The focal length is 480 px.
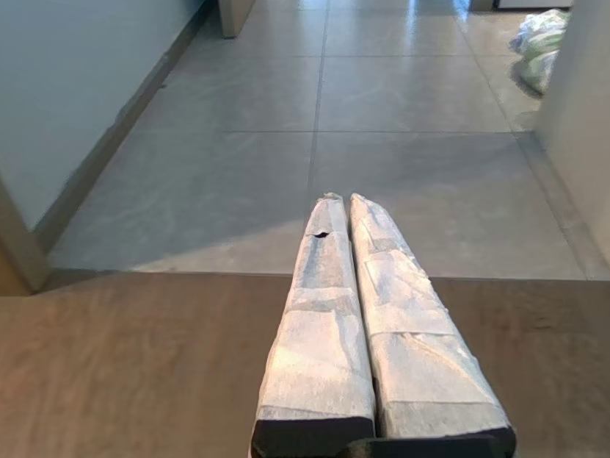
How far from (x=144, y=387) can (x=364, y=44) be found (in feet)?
5.579

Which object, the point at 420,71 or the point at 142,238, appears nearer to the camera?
the point at 142,238

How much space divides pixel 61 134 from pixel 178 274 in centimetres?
48.0

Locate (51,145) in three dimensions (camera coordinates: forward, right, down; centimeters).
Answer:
(113.3, -60.3, -19.7)

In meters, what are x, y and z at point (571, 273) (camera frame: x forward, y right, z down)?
(1.013, 0.566, 0.095)

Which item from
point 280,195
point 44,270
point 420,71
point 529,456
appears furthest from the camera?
point 420,71

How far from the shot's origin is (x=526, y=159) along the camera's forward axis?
1.345 metres

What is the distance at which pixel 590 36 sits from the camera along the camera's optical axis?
112.4cm

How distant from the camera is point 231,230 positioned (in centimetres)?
115.1

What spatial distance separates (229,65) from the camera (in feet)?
6.295

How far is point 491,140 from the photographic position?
142.6 centimetres

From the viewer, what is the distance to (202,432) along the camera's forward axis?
0.777 m

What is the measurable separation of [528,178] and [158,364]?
1.029 m

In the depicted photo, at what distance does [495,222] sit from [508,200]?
10.3cm

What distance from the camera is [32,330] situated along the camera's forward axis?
0.940m

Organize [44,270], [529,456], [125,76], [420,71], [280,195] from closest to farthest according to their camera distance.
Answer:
1. [529,456]
2. [44,270]
3. [280,195]
4. [125,76]
5. [420,71]

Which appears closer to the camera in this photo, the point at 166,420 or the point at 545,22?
the point at 166,420

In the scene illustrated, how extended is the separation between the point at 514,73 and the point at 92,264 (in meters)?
1.587

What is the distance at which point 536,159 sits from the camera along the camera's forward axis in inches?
52.90

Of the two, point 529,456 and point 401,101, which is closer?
point 529,456

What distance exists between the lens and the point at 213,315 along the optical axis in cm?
95.7

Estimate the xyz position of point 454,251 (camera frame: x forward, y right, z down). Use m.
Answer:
(1.075, 0.334, 0.050)

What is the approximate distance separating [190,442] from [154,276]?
395 mm
